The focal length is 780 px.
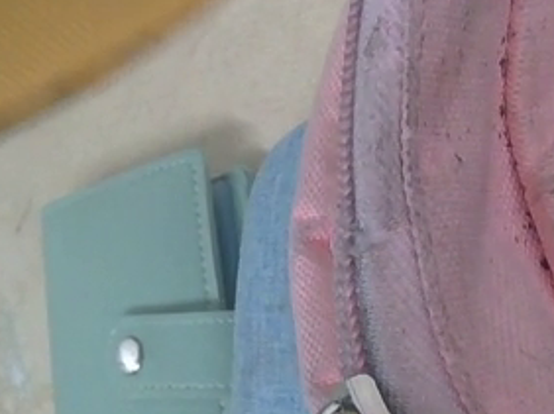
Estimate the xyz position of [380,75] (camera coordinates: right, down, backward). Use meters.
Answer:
(0.012, -0.015, -0.090)

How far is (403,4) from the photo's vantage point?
8.9cm

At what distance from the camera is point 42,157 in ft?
0.902

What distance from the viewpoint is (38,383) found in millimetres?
263

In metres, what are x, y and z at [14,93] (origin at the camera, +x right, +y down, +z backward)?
(-0.036, -0.015, -0.112)

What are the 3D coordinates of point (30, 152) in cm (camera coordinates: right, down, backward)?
(-8.5, -1.8, -27.9)

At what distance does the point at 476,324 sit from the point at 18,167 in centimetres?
23.0

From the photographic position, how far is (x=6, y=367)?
0.274 m

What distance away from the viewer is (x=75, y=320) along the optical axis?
22.7cm

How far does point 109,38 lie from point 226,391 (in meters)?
0.099

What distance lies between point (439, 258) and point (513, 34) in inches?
1.31

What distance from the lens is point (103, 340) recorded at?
8.63 inches

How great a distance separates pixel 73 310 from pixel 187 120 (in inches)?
2.56

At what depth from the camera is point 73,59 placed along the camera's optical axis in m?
0.114

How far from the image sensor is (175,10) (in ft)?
0.391

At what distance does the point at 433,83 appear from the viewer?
9.0cm
